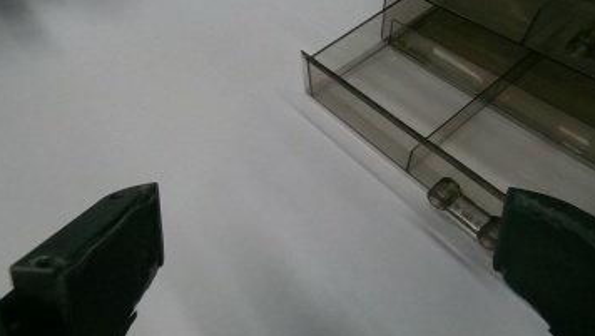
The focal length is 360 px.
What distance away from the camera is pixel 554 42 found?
16.0 cm

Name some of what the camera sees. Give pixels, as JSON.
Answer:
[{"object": "small clear handle", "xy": [463, 209]}]

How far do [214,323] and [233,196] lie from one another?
0.060 metres

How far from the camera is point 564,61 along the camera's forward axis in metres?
0.159

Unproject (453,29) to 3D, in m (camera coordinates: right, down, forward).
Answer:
(0.100, -0.089, 0.233)

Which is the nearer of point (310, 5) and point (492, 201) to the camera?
point (492, 201)

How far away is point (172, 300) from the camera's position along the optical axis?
153 millimetres

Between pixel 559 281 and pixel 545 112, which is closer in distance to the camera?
pixel 559 281

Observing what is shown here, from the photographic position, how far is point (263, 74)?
0.231m

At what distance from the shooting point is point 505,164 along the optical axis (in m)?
0.179

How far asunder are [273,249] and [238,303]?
1.07 inches

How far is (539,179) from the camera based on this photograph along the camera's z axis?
17.3 cm

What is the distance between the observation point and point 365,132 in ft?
0.621

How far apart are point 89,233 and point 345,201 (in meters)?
0.126

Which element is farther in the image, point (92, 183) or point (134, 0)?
point (134, 0)

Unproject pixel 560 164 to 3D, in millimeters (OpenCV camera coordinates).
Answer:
(127, -2, 177)

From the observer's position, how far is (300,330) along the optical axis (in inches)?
5.62

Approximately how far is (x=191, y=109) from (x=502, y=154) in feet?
0.565
